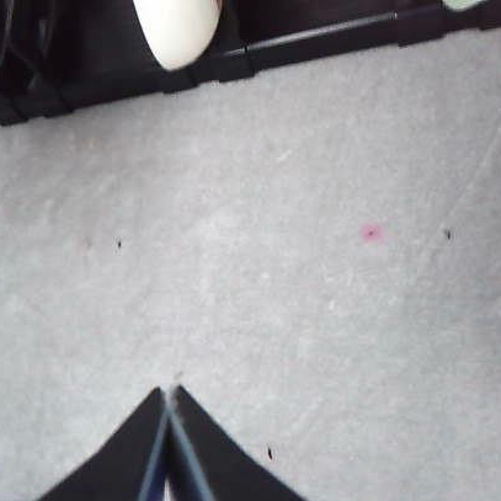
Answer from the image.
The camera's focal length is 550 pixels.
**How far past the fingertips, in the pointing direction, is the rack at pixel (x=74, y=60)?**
33.9 centimetres

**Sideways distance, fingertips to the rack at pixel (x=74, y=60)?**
Left by 7.2 centimetres

